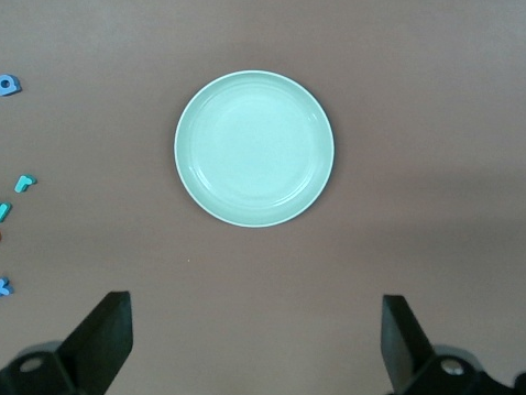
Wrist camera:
For a two-finger grasp, how wide is the green plate at <253, 142>, in mm? Return JSON.
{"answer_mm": 200}
distance camera the green plate at <253, 142>
(Unit: mm) Return JSON.
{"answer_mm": 549}
